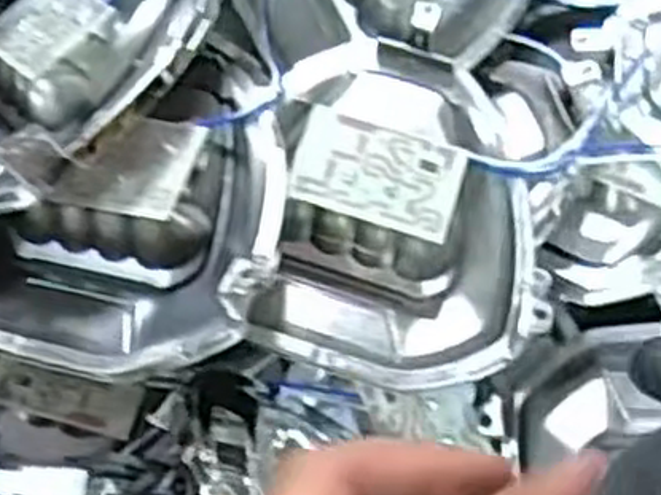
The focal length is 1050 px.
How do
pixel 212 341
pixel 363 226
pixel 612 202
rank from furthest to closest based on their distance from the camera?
1. pixel 612 202
2. pixel 363 226
3. pixel 212 341

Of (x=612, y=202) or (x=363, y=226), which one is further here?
(x=612, y=202)

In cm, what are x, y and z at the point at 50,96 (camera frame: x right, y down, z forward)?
(-9.8, -5.3, 36.5)

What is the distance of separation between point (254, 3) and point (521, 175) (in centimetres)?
13.2

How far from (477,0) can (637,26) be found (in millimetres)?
68

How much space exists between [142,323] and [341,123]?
105 mm

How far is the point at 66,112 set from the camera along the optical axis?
0.368m

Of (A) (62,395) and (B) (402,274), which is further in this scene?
(A) (62,395)

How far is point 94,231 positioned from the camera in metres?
0.368

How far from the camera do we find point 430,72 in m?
0.418

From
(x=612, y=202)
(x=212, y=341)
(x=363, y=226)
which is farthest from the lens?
(x=612, y=202)

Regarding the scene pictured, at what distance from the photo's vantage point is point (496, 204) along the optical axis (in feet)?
1.321

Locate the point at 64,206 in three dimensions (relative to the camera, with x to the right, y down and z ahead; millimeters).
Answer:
(-93, -15, 365)

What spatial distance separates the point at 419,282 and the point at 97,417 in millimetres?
150

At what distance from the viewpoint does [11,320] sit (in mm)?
366

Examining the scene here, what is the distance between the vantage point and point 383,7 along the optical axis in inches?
16.92

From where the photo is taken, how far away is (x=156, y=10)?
1.244 ft

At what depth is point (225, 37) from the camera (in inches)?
17.25

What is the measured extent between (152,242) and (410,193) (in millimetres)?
94

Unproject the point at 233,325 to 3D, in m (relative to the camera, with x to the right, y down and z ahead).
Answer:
(-0.031, 0.025, 0.336)

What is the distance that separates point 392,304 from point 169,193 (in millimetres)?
95

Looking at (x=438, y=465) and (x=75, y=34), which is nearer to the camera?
(x=438, y=465)

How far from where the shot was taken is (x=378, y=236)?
1.267 feet
